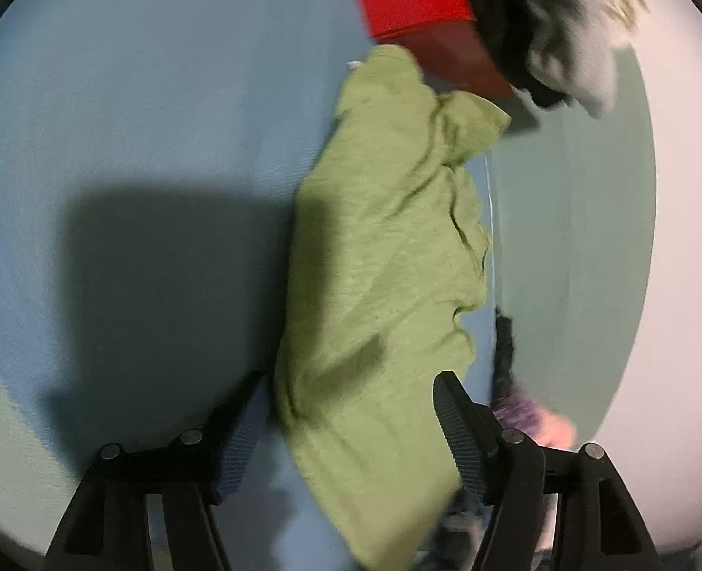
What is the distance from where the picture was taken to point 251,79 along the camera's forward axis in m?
0.089

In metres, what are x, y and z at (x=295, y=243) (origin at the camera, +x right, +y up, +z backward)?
(-0.021, 0.016, -0.115)

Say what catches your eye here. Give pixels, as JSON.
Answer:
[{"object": "light green garment", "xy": [384, 255]}, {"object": "red box", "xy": [414, 2]}]

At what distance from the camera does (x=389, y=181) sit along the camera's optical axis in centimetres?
13.7

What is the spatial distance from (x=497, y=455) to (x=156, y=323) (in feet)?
0.337

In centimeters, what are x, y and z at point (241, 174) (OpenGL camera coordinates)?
(-3.8, 3.9, -9.4)

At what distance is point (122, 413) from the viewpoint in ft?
0.206

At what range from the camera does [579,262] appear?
0.387m

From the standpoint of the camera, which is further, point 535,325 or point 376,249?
point 535,325

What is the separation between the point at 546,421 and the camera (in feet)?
1.658

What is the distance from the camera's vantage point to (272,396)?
11.3 cm

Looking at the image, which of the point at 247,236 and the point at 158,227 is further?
the point at 247,236

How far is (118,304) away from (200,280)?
28mm

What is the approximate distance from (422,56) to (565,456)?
0.885 feet

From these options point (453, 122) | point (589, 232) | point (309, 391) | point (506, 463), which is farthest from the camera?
point (589, 232)

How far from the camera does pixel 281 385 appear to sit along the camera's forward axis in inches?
4.36

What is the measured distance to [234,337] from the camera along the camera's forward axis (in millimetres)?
99
